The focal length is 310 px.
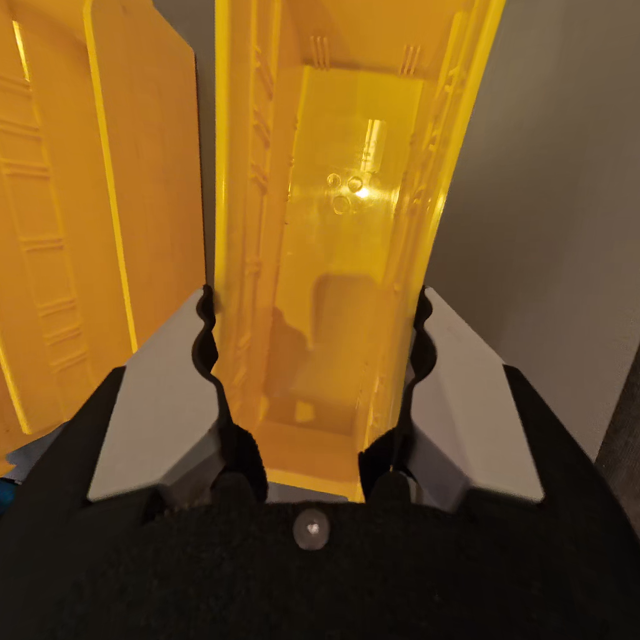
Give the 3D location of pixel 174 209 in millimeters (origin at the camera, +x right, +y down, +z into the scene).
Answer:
(-97, -74, 206)

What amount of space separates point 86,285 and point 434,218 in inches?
10.38

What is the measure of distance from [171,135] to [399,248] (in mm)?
158

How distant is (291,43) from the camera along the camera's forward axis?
16.7 centimetres

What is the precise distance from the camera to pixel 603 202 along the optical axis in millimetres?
201

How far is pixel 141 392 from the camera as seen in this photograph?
78mm

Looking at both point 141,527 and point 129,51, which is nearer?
point 141,527

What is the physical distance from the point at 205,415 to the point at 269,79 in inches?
6.37

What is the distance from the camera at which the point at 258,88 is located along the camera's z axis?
0.14m

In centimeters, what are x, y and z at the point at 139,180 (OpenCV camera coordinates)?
(-9.9, -7.6, 16.7)

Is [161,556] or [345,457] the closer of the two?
[161,556]

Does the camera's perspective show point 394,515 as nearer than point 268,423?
Yes

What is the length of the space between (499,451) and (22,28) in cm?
31.4

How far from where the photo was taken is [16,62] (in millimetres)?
181

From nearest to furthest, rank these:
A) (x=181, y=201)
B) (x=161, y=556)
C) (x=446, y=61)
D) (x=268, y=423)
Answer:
(x=161, y=556)
(x=446, y=61)
(x=181, y=201)
(x=268, y=423)

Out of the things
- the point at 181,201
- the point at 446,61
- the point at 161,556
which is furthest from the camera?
the point at 181,201

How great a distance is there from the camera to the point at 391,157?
0.20 m

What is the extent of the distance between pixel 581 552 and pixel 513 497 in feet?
0.04

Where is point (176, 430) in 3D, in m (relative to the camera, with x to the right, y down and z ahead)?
(-0.032, 0.025, 0.069)

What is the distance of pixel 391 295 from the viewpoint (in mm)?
171

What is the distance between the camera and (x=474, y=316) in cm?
24.1

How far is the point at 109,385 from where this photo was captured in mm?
80

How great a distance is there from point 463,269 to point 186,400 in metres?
0.22
